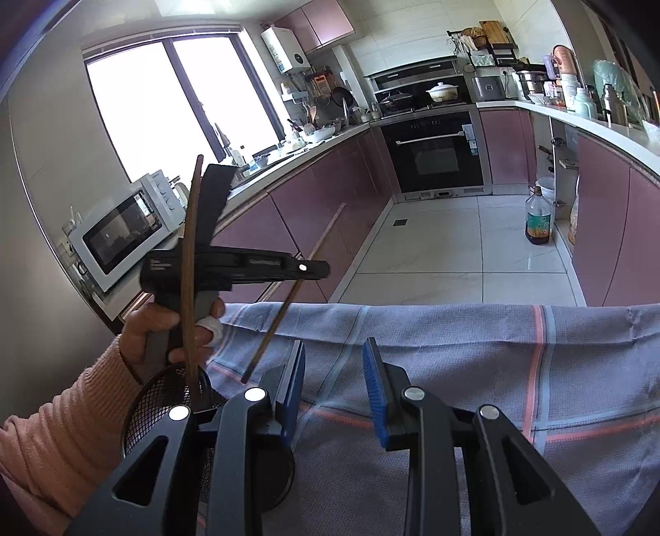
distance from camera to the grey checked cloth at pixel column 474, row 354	0.16 m
